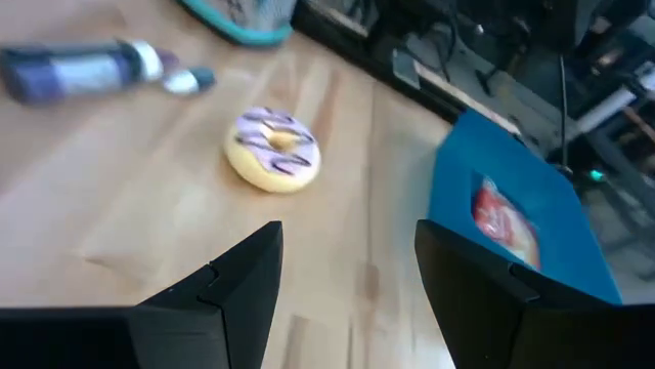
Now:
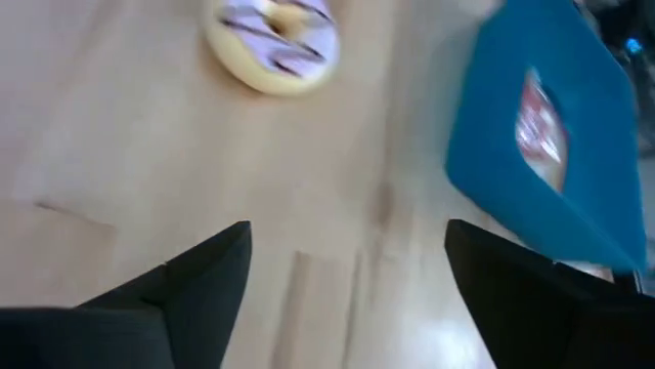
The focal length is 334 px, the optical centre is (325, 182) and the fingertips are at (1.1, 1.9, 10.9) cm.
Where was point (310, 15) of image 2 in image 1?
[299, 137]
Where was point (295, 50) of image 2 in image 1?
[289, 158]
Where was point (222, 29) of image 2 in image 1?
[237, 145]
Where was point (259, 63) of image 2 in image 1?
[262, 166]
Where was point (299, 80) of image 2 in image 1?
[292, 178]
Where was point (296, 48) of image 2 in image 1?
[289, 157]
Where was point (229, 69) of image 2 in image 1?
[241, 174]
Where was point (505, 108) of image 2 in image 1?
[460, 198]
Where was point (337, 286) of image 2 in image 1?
[332, 348]
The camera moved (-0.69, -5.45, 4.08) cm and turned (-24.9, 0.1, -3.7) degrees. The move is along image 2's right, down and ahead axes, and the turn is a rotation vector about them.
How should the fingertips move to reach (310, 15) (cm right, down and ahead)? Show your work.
Match in image 1: (299, 137)
Lens distortion: small
With the camera's turn undone = (299, 137) rotated by (24.9, -0.1, 3.7) degrees = (303, -33)
Shift in y = -33 - 15 = -48 px
Pixels from centre = -33 - 182 = -215 px
Depth = (focal length · move down - pixels from centre · move ahead) / shift = (334 · (-5.45) - (-215) · 4.08) / (-48) = (-1820.3 - (-877.2)) / (-48) = -943.1 / (-48) = 19.6 cm
Right of the camera = (x - centre x) · depth / focal length = (310 - 325) · 19.6 / 334 = -0.9 cm
Down from the camera = (y - centre y) · depth / focal length = (15 - 182) · 19.6 / 334 = -9.8 cm
Offset = (right, down, depth) - fingertips = (-0.9, -9.8, 19.6) - (1.1, 1.9, 10.9) = (-2.0, -11.7, 8.7) cm
Between the fingers? no
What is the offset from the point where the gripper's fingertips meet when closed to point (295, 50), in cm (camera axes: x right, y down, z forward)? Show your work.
Match in image 1: (289, 158)
Lens distortion: small
With the camera's turn undone = (289, 158) rotated by (24.9, -0.1, 3.7) degrees = (290, -6)
Shift in y = -6 - 50 = -56 px
Pixels from centre = -6 - 182 = -188 px
Depth = (focal length · move down - pixels from centre · move ahead) / shift = (334 · (-5.45) - (-188) · 4.08) / (-56) = (-1820.3 - (-767.04)) / (-56) = -1053.26 / (-56) = 18.8 cm
Right of the camera = (x - centre x) · depth / focal length = (295 - 325) · 18.8 / 334 = -1.7 cm
Down from the camera = (y - centre y) · depth / focal length = (50 - 182) · 18.8 / 334 = -7.4 cm
Offset = (right, down, depth) - fingertips = (-1.7, -7.4, 18.8) - (1.1, 1.9, 10.9) = (-2.8, -9.3, 7.9) cm
Between the fingers? no
